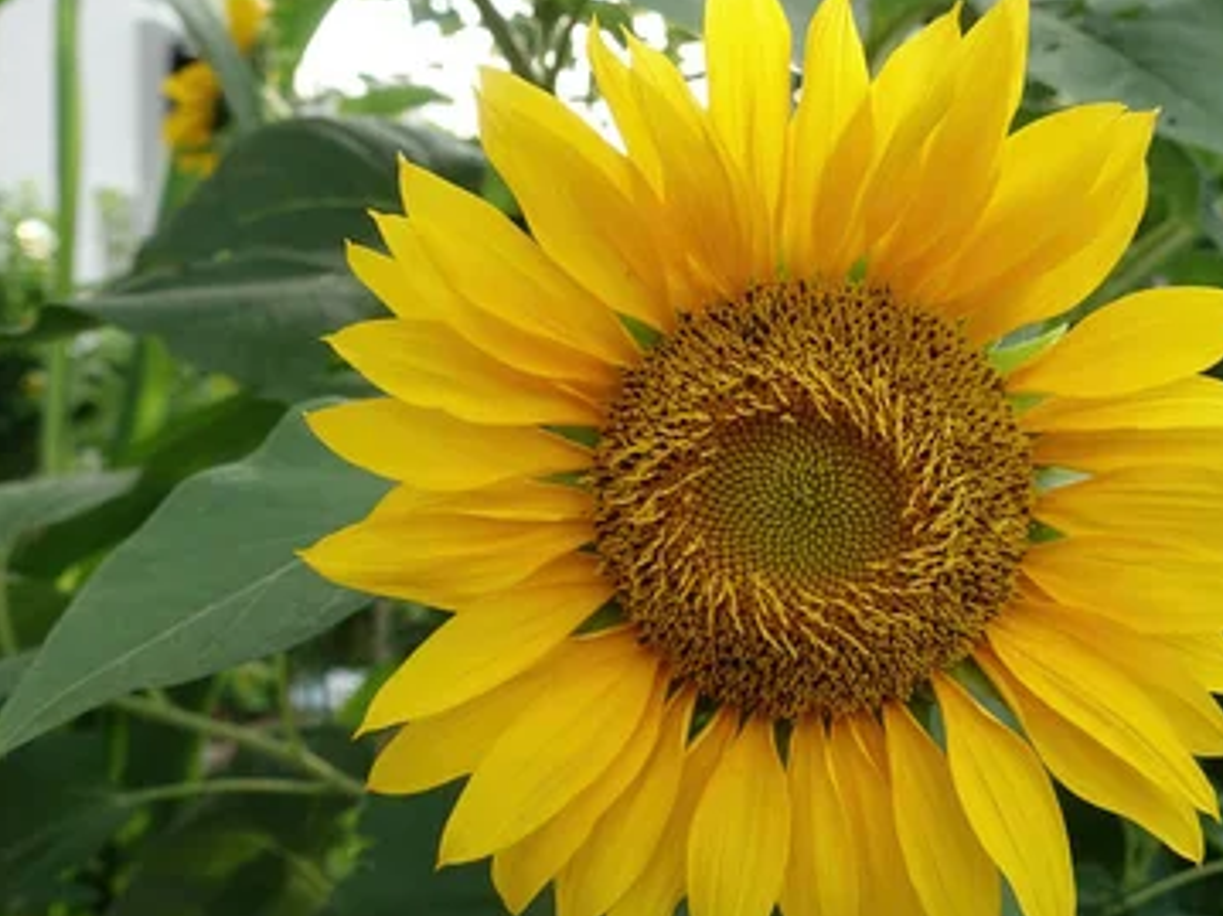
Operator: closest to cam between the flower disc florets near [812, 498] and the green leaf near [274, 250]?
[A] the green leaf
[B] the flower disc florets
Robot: B
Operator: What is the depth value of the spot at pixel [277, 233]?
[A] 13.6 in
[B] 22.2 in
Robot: B
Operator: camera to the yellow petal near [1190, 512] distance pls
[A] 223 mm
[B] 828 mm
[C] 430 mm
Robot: C
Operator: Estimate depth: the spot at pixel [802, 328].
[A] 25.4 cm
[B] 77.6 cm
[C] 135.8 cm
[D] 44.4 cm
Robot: D
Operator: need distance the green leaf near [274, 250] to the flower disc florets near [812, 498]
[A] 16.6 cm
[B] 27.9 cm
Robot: A
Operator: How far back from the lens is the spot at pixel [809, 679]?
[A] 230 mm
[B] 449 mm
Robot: B
